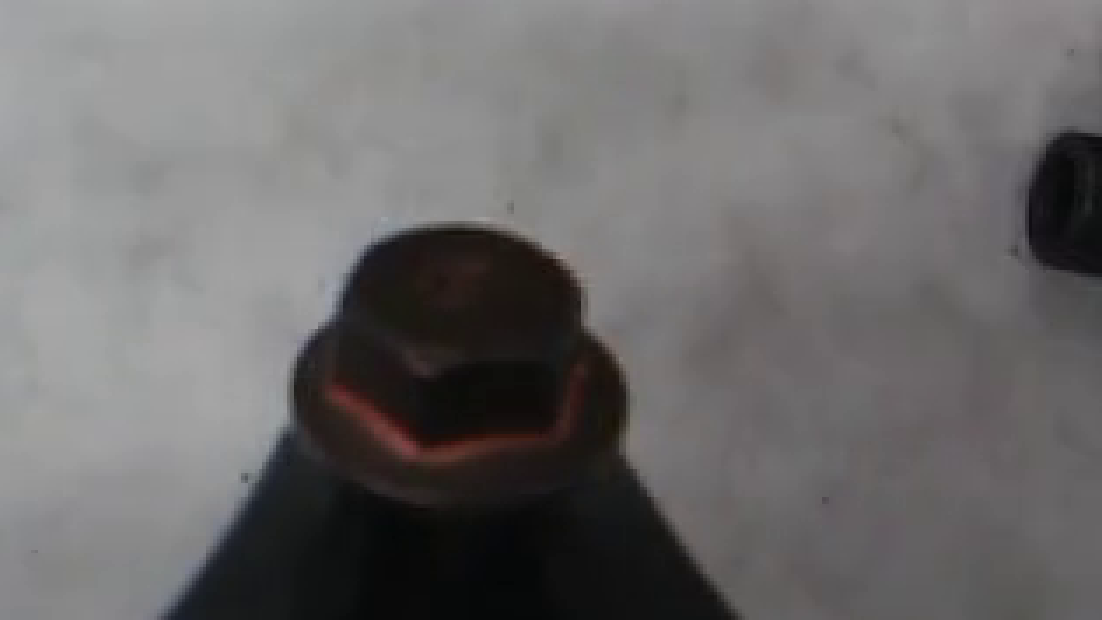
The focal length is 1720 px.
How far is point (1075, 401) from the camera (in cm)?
22.6
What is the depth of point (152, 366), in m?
0.22
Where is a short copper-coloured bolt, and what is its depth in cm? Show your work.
Position in the image: (456, 387)
Opposite edges: (299, 364), (613, 364)
Apparent size = 613 - 299 = 314 px
Actual size ≈ 1.9 cm
Depth = focal length · actual size / apparent size = 1720 · 1.9 / 314 = 10.4 cm
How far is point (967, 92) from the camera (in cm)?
23.0
